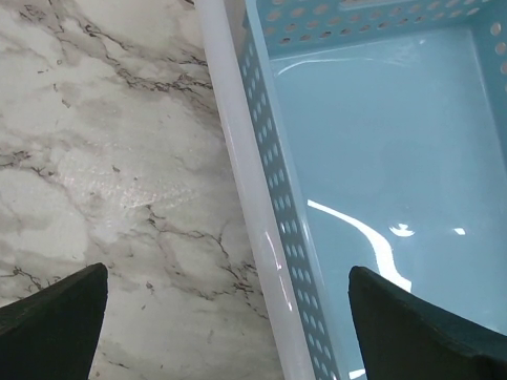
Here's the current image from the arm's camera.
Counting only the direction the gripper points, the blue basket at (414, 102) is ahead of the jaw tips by 19 centimeters.
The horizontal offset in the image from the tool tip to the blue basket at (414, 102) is 14 centimeters right.
